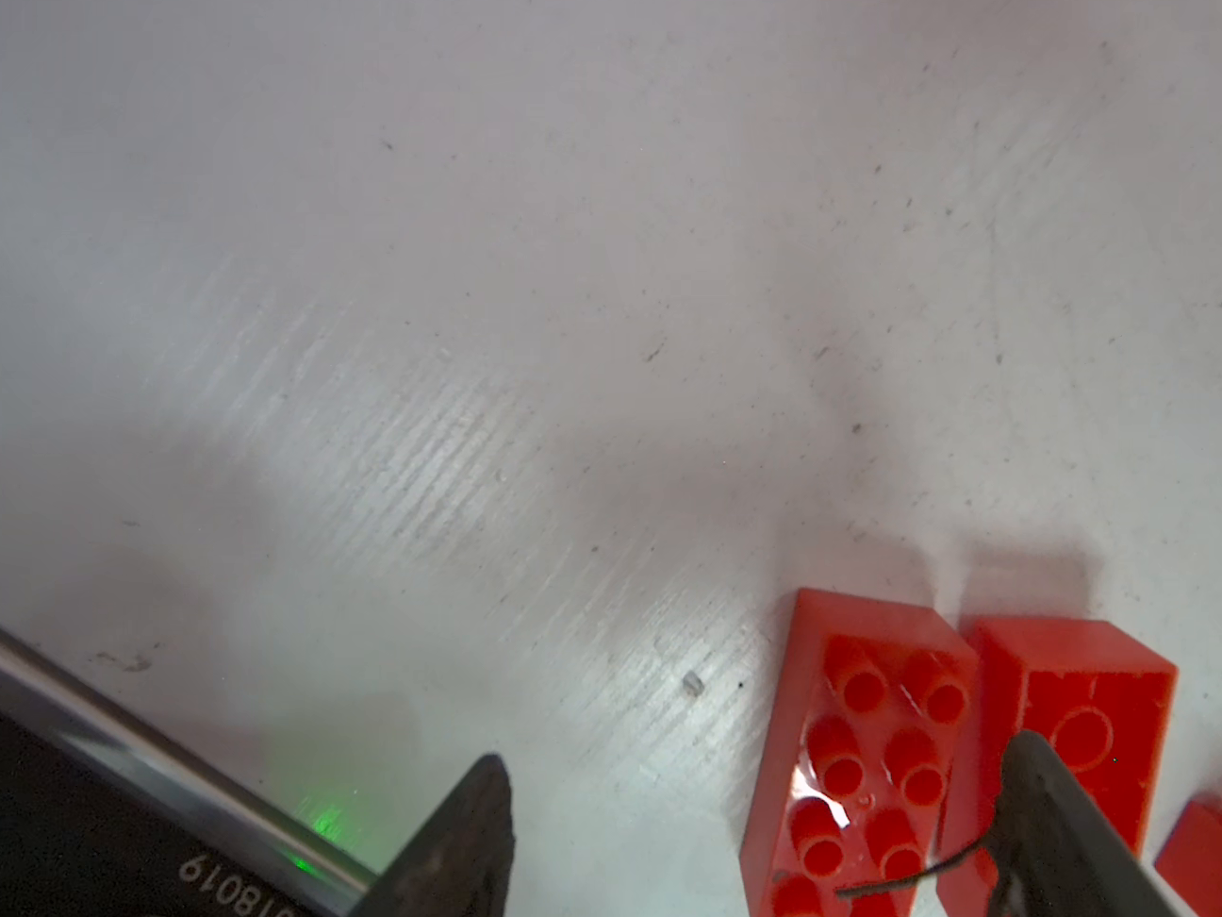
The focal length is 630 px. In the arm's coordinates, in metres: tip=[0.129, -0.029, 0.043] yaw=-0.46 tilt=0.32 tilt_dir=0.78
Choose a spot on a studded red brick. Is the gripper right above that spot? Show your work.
Studded red brick: pixel (858, 764)
Where the gripper would land: (674, 659)
Error right in the picture: about 0.032 m
Error up in the picture: about -0.009 m
Picture right, in the arm's axes = (cos(yaw), sin(yaw)) = (cos(-0.46), sin(-0.46)) = (0.896, -0.444)
Picture up, in the arm's axes = (-sin(yaw), cos(yaw)) = (0.444, 0.896)
Move = error right * picture right + error up * picture up = 0.032 * (0.896, -0.444) + (-0.009) * (0.444, 0.896) = (0.025, -0.022) m
Goal = tip + move = (0.129, -0.029) + (0.025, -0.022) = (0.154, -0.051) m
Distance to move = sqrt(0.025^2 + (-0.022)^2) = 0.033 m
Lined up (within 0.02 m)? 0.033 >= 0.02, so no
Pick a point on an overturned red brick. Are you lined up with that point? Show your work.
Overturned red brick: pixel (1084, 722)
Where the gripper would land: (674, 659)
Error right in the picture: about 0.078 m
Error up in the picture: about -0.006 m
Picture right, in the arm's axes = (cos(yaw), sin(yaw)) = (cos(-0.46), sin(-0.46)) = (0.896, -0.444)
Picture up, in the arm's axes = (-sin(yaw), cos(yaw)) = (0.444, 0.896)
Move = error right * picture right + error up * picture up = 0.078 * (0.896, -0.444) + (-0.006) * (0.444, 0.896) = (0.067, -0.040) m
Goal = tip + move = (0.129, -0.029) + (0.067, -0.040) = (0.196, -0.069) m
Distance to move = sqrt(0.067^2 + (-0.040)^2) = 0.078 m
Lined up (within 0.02 m)? 0.078 >= 0.02, so no
